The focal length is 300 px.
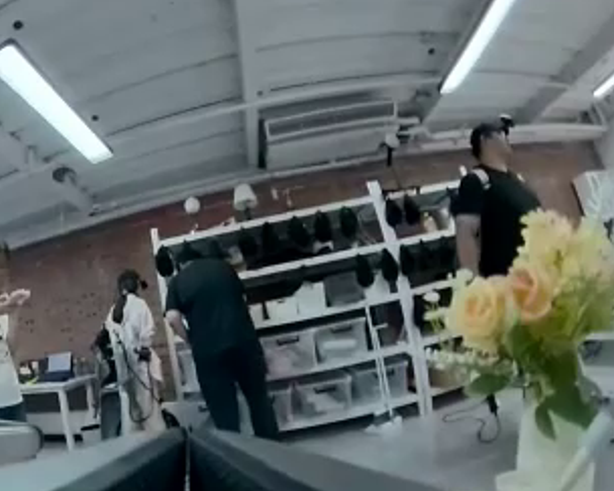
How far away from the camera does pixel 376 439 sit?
6.885 ft

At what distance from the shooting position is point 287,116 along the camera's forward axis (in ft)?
8.848

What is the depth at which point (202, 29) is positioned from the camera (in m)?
1.770

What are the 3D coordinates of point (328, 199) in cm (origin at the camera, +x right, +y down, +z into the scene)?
(23.4, -49.6, 338.8)

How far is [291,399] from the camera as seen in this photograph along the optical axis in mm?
2284

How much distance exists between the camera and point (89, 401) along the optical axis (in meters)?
2.373

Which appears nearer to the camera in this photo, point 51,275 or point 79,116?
point 79,116

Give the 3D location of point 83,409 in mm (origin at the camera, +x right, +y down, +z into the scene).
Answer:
(-2305, 1800, 2369)

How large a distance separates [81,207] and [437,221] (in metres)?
3.744

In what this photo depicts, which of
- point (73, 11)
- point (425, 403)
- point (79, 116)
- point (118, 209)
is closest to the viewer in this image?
point (73, 11)

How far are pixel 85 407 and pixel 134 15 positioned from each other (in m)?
3.636

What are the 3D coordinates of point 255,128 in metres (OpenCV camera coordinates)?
(-0.427, -1.088, 2.747)

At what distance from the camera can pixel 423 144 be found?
3646mm

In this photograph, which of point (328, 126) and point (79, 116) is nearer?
point (79, 116)

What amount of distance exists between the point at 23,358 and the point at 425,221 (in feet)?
15.321

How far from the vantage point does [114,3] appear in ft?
4.272

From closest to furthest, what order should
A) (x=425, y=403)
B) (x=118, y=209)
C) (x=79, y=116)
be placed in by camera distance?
(x=79, y=116)
(x=425, y=403)
(x=118, y=209)

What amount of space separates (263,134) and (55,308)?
3.052 m

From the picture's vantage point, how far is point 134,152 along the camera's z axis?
8.682ft

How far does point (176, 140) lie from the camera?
274.8cm

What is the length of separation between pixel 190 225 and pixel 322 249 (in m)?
1.447

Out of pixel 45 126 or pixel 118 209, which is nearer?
pixel 45 126

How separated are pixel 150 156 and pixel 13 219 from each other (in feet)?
6.973
